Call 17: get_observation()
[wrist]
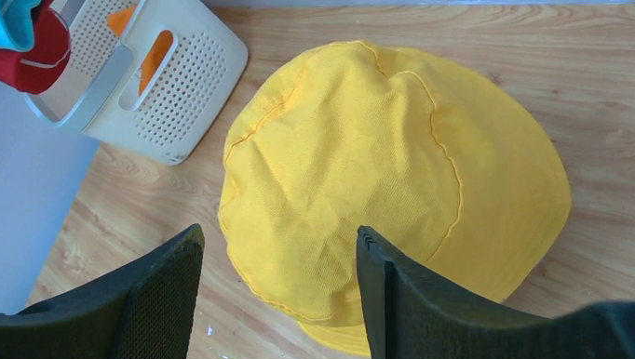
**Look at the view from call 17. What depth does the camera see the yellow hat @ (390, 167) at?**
About 18.0 centimeters

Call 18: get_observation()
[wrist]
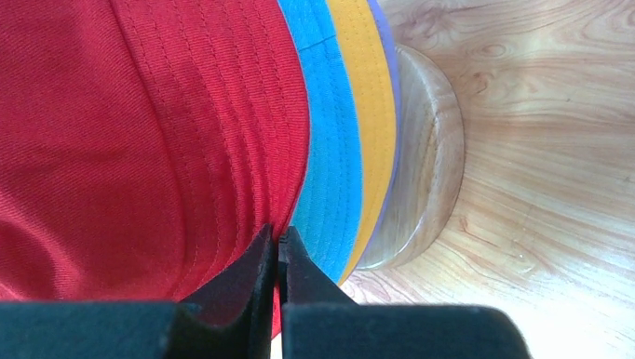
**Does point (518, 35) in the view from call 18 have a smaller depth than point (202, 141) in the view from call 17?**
Yes

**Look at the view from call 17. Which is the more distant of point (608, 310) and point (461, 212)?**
Point (461, 212)

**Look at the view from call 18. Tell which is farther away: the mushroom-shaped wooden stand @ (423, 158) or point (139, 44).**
The mushroom-shaped wooden stand @ (423, 158)

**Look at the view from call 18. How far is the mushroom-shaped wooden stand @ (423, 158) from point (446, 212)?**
About 3.4 centimeters

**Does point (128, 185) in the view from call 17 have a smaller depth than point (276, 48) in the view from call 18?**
No

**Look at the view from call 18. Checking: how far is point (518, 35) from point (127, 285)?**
About 20.9 centimeters

